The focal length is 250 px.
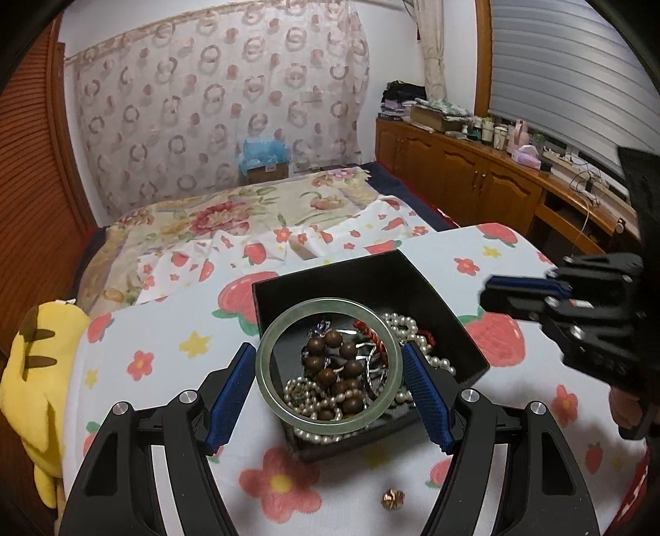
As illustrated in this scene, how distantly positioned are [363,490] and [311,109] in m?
2.103

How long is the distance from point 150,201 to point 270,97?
1.218m

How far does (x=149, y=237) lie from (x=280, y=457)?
105.1cm

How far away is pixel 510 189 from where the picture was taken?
1.001m

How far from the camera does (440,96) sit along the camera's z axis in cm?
145.9

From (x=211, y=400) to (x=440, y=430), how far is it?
0.076m

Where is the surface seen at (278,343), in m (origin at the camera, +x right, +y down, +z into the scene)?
(-0.044, 0.054, 0.209)

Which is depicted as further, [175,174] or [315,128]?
[315,128]

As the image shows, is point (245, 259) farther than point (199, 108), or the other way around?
point (199, 108)

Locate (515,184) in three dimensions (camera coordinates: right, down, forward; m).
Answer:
(0.942, -0.490, 0.961)

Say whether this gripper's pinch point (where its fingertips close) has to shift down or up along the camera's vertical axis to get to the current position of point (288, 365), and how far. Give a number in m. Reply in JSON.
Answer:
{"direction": "down", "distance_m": 0.033}

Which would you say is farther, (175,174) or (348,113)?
(348,113)

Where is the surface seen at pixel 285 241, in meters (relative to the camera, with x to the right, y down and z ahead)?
(-0.135, -0.118, 0.754)

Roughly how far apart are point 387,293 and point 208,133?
189.4 centimetres

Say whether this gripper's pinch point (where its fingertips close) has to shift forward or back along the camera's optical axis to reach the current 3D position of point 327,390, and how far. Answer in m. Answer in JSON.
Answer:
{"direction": "forward", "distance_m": 0.032}

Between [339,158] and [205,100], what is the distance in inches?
46.48

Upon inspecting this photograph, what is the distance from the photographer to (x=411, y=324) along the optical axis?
0.195m

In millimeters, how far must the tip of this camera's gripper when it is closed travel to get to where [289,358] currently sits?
81

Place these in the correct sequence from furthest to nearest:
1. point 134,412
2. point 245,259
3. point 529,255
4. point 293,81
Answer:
point 293,81 → point 245,259 → point 529,255 → point 134,412

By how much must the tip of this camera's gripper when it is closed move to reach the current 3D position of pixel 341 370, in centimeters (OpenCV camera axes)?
(0.9, 2.8, 4.0)

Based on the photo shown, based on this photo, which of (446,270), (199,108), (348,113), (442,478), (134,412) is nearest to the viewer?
(134,412)

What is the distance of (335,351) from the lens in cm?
18.1

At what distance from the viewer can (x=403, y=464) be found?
0.136 metres

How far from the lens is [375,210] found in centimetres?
88.6

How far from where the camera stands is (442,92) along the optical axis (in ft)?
4.707

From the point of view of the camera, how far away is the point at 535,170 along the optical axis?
35.71 inches

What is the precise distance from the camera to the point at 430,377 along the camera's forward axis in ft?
0.282
